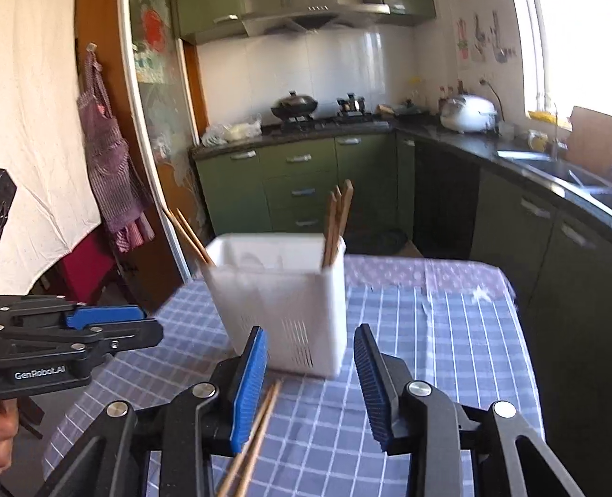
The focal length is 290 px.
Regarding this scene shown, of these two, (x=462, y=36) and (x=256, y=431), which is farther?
(x=462, y=36)

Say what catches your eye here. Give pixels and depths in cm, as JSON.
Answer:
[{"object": "rice cooker", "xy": [470, 112], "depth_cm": 126.0}, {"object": "desk run green cabinets", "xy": [300, 185], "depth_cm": 182.4}, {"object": "wok", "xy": [295, 106], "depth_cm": 172.3}]

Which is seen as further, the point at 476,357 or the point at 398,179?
the point at 398,179

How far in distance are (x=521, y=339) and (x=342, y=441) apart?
10.94 inches

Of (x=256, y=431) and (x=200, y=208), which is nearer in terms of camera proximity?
(x=256, y=431)

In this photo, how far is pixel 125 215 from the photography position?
1.16 m

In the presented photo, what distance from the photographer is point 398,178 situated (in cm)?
183.4

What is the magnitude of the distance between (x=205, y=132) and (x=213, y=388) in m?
2.08

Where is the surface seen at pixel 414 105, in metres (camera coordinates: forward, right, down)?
(1.762, 0.745, -1.001)

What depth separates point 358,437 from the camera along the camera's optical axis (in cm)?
24.9

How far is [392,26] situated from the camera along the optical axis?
1.77m

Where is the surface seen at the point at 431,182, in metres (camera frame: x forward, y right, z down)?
(1.366, 0.633, -0.343)

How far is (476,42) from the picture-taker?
123.6 cm

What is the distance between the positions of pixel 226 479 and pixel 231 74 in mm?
2336

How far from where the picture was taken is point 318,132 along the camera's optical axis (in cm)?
167.4

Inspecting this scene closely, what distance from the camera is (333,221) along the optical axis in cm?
21.8

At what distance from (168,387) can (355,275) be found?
1.136 feet

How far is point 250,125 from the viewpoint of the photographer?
1.84 metres
